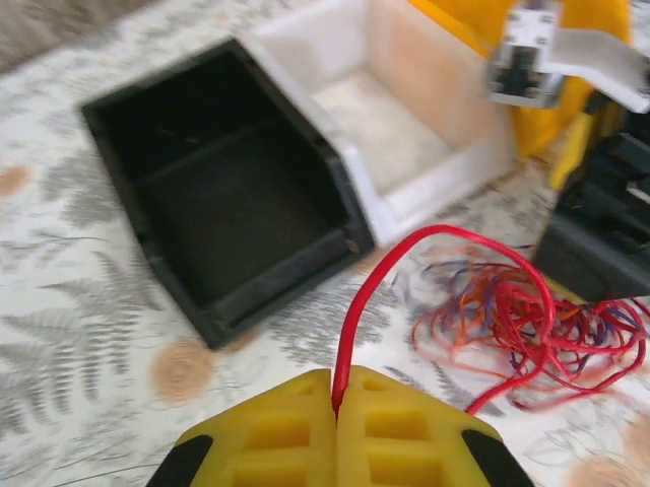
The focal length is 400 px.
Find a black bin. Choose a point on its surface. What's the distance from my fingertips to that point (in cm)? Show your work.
Where the fingertips would meet: pixel (336, 388), depth: about 9.4 cm
Black bin: pixel (238, 197), depth: about 30.8 cm
Ahead = object depth - fingertip depth = 30.8 - 9.4 = 21.4 cm
Right of the fingertips: about -7.2 cm
Down from the fingertips: about -7.1 cm
Distance = sqrt(ahead^2 + right^2 + down^2) = sqrt(21.4^2 + (-7.2)^2 + (-7.1)^2) = 23.7 cm
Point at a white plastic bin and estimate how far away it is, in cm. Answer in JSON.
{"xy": [389, 86], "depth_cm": 35.3}
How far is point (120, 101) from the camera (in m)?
0.261
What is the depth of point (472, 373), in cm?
23.9
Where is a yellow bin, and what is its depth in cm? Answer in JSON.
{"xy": [474, 20], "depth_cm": 28.9}
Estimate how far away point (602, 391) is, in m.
0.230
